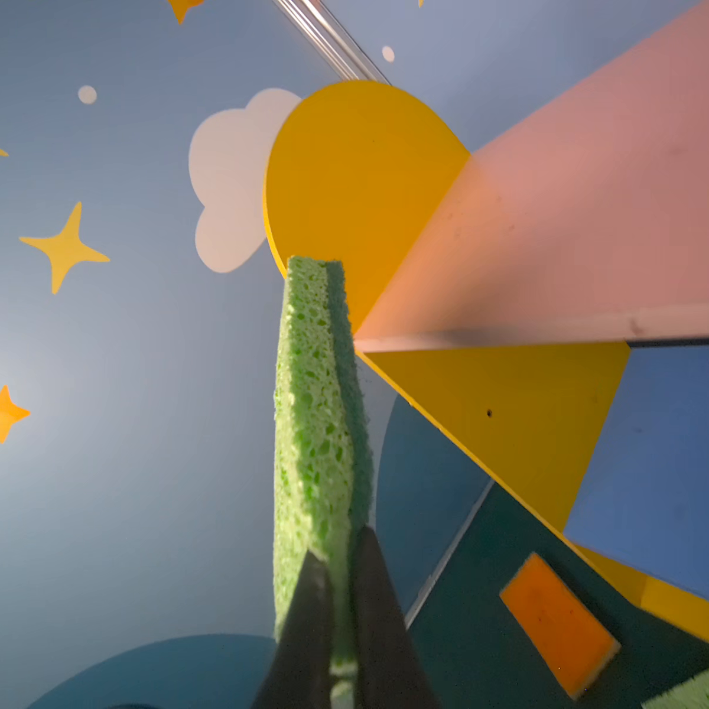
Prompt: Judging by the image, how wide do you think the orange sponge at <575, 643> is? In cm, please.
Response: 6.7 cm

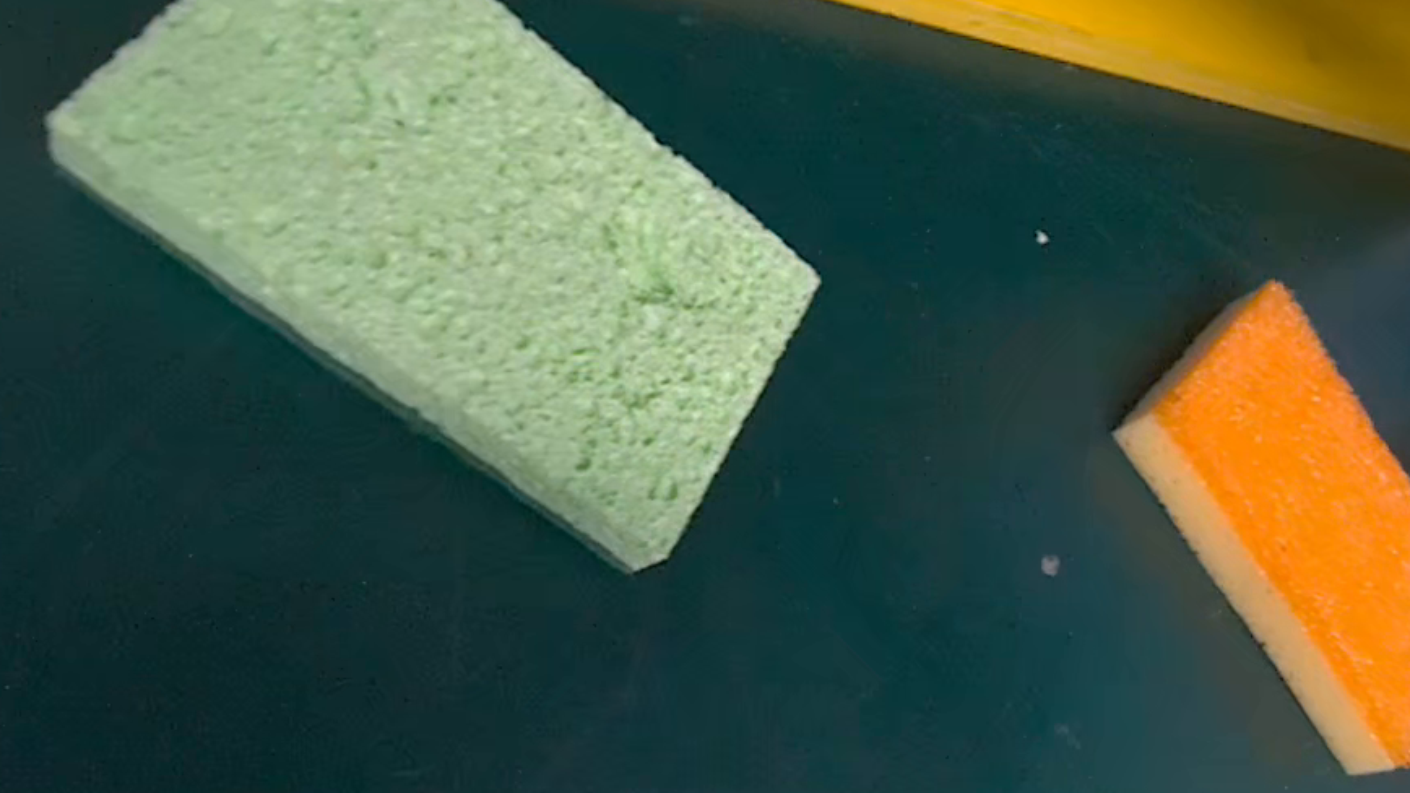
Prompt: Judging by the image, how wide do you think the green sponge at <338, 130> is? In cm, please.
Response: 6.9 cm

